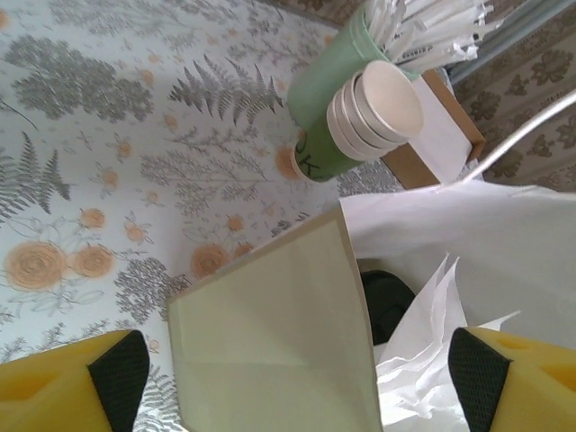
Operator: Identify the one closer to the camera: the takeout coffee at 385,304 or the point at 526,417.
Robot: The point at 526,417.
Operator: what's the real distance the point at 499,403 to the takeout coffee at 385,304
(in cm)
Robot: 22.6 cm.
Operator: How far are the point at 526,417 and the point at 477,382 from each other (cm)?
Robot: 1.6 cm.
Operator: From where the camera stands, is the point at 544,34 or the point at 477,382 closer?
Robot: The point at 477,382.
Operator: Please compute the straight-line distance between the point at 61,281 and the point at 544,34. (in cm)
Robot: 90.3 cm.
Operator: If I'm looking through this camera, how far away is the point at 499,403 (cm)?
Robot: 7.3 cm.
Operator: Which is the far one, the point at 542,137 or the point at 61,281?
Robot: The point at 542,137.
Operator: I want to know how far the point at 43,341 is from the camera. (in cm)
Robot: 27.1 cm.
